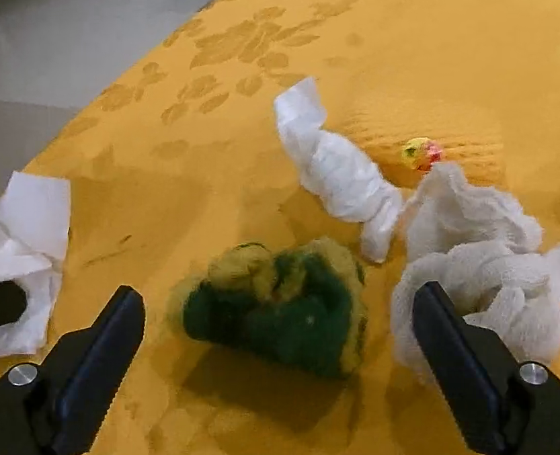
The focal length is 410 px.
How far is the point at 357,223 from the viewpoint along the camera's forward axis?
0.570 feet

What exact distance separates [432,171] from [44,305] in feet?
0.560

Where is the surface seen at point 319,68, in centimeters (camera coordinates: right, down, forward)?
(2.6, -10.4, 25.7)

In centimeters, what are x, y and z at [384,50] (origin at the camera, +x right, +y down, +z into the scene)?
(7.4, -12.3, 26.6)

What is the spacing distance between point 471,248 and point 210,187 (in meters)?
0.124

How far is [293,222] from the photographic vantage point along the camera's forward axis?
0.586 feet

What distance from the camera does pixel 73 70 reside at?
4.074 feet

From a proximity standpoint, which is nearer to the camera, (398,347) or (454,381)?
(454,381)

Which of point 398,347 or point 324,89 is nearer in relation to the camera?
point 398,347

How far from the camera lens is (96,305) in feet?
0.530

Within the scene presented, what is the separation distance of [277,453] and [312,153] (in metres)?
0.108

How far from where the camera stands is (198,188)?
19.8 cm

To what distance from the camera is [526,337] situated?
0.106 m

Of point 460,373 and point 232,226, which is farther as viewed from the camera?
point 232,226

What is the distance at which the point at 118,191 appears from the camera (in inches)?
8.06

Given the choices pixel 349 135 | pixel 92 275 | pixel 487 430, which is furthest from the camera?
pixel 349 135

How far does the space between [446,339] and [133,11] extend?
1.833 m

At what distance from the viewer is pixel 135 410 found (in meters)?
0.132

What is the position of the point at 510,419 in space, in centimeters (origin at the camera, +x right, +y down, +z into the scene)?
(4.3, 3.8, 6.4)

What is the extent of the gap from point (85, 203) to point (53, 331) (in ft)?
0.244

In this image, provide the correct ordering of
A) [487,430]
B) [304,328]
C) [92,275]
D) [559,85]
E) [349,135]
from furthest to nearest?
1. [559,85]
2. [349,135]
3. [92,275]
4. [304,328]
5. [487,430]

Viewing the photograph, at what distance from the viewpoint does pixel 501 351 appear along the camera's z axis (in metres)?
0.081

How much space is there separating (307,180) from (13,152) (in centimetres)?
111.7
